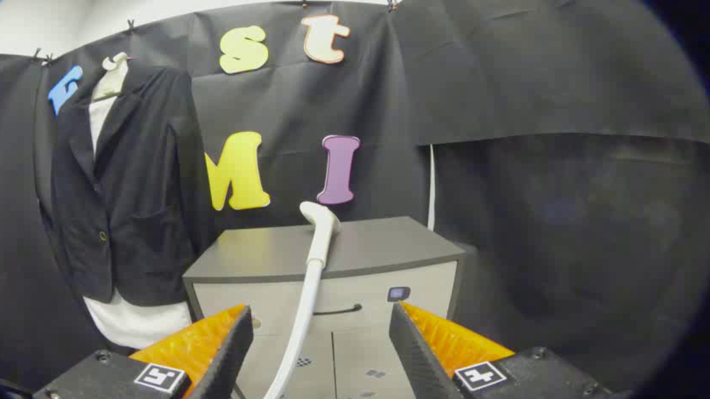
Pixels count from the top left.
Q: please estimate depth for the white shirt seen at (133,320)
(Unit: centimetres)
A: About 41.4 centimetres.
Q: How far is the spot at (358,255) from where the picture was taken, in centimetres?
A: Its depth is about 54.5 centimetres.
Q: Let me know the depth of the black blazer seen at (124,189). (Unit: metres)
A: 0.420 metres or so.
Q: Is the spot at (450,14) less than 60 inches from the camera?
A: yes
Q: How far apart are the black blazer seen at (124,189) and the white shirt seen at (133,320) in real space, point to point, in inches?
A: roughly 13.3 inches
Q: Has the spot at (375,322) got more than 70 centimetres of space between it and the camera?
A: no
